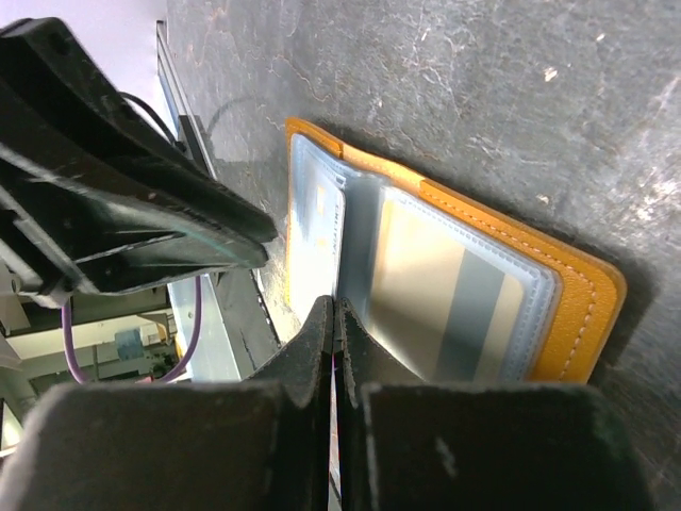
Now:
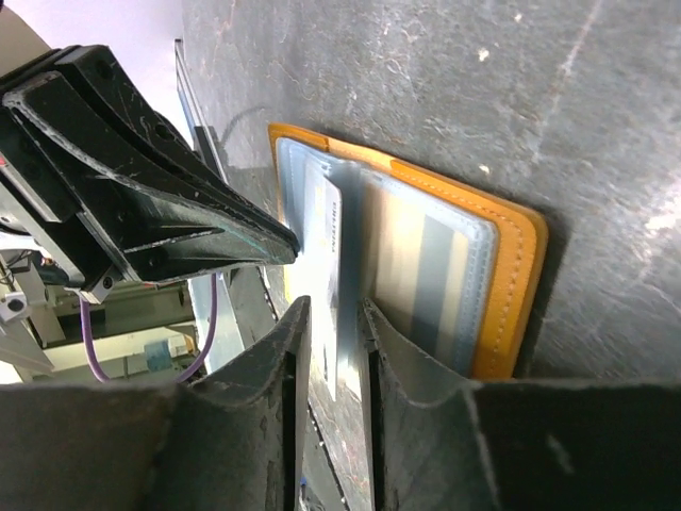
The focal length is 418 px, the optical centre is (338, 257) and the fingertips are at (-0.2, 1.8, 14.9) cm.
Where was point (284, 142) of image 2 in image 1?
[299, 139]
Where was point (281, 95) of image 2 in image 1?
[286, 92]
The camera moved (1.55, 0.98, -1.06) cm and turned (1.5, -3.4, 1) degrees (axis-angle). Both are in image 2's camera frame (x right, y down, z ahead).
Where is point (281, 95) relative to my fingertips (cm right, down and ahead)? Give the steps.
Match in image 1: (286, 92)
Lens distortion: small
With the camera's turn undone = (286, 92) rotated by (-1.5, 3.4, -1) degrees = (309, 106)
Parallax in x = 309 - 281 = 28 px
Pixels from centre = 309 - 338 = -29 px
Depth = (focal length * move right - pixels from centre * move ahead) / parallax = (418 * 1.55 - (-29) * (-1.06)) / 28 = (647.9 - 30.74) / 28 = 617.16 / 28 = 22.0 cm
Right of the camera = (x - centre x) * depth / focal length = (281 - 338) * 22.0 / 418 = -3.0 cm
Down from the camera = (y - centre y) * depth / focal length = (95 - 257) * 22.0 / 418 = -8.5 cm
Offset = (right, down, depth) - fingertips = (-3.0, -8.5, 22.0) - (-0.2, 1.8, 14.9) = (-2.8, -10.3, 7.1) cm
Would the fingertips close on that exact spot? no
